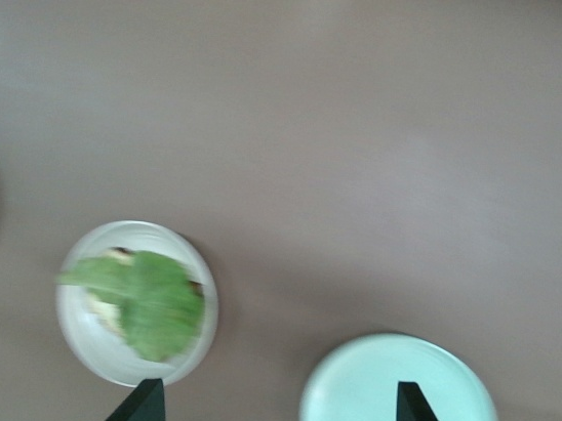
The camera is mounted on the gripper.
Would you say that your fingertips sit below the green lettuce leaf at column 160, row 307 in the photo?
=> yes
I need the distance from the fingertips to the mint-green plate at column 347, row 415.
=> approximately 31.3 cm
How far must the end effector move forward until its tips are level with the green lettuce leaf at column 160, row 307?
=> approximately 29.5 cm
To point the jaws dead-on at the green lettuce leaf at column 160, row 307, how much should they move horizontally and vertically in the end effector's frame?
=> left: 16.0 cm and down: 4.5 cm
